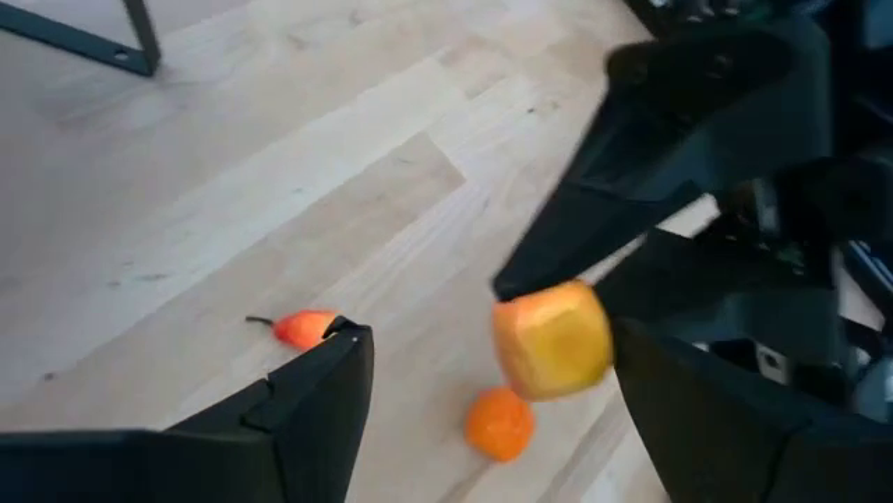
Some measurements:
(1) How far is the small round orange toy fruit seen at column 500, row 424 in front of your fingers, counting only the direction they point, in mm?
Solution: 116mm
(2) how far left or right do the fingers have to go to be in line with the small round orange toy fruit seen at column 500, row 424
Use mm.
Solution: Right by 19mm
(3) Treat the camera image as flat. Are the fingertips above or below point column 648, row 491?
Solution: Above
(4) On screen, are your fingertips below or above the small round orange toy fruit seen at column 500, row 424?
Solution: Above
